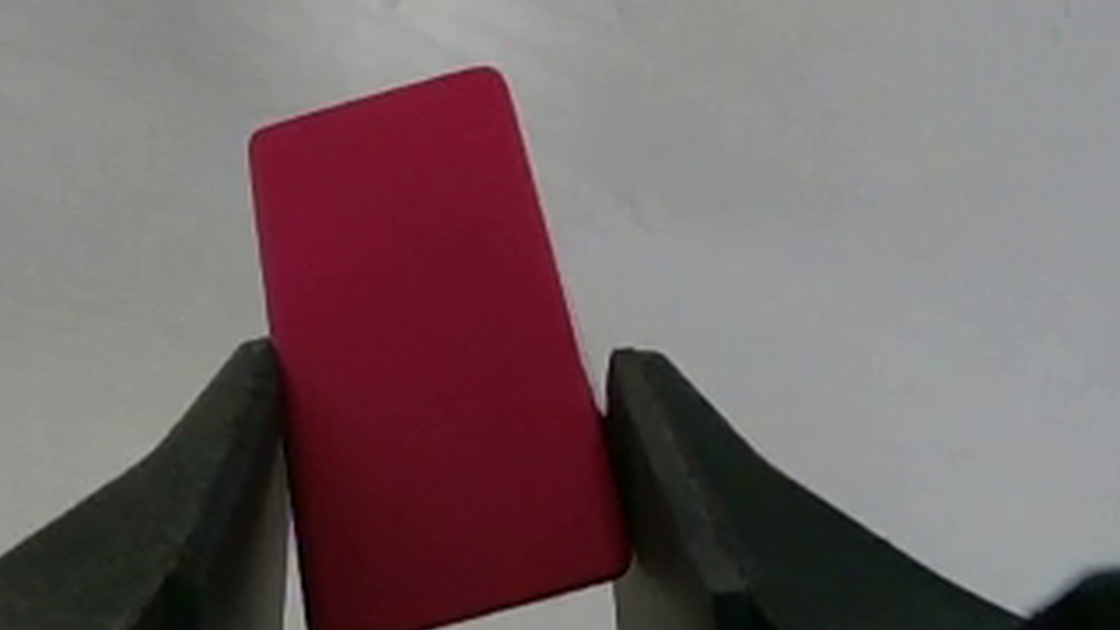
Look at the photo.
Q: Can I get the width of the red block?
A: 27 mm
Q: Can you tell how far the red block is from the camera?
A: 125 mm
